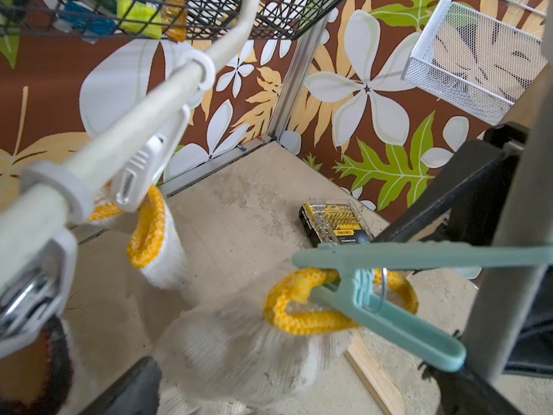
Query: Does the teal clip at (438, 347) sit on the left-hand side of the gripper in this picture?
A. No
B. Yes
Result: A. No
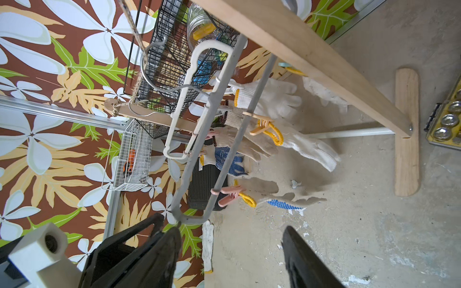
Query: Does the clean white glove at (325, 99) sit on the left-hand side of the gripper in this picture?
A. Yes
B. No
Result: B. No
